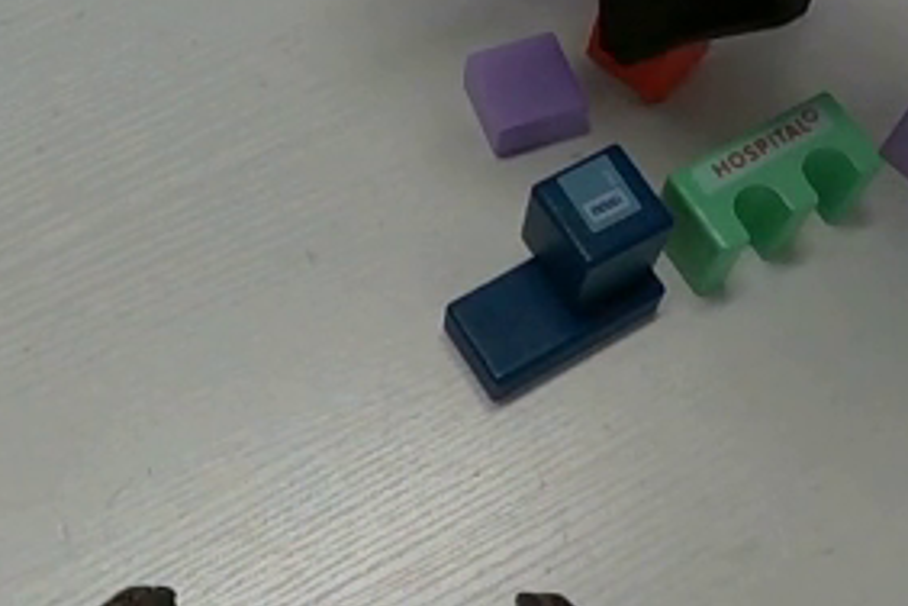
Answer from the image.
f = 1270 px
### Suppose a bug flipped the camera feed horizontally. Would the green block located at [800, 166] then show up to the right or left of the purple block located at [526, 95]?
left

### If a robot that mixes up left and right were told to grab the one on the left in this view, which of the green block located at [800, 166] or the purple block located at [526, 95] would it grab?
the green block

